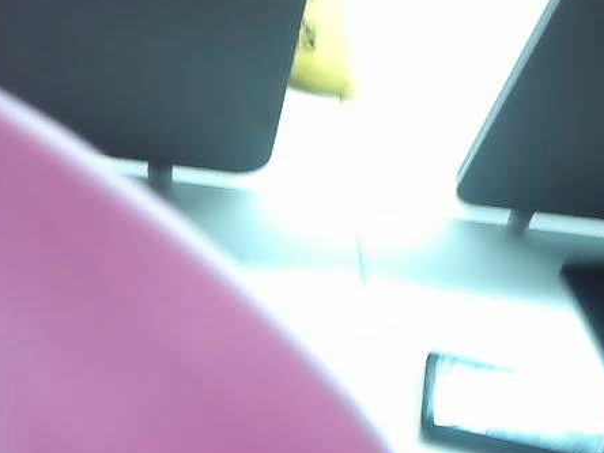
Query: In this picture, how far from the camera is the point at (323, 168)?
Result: The range from the camera to the point at (323, 168) is 0.728 m.
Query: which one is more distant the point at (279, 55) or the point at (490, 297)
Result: Between the point at (279, 55) and the point at (490, 297), the object deeper in the scene is the point at (490, 297).
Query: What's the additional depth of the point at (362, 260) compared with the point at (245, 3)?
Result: Along the optical axis, the point at (362, 260) is offset behind the point at (245, 3) by 0.148 m.
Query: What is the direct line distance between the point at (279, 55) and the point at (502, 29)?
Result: In the real scene, the point at (279, 55) and the point at (502, 29) are separated by 0.708 m, point to point.
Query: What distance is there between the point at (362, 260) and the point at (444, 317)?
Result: The vector from the point at (362, 260) to the point at (444, 317) has a length of 0.103 m.
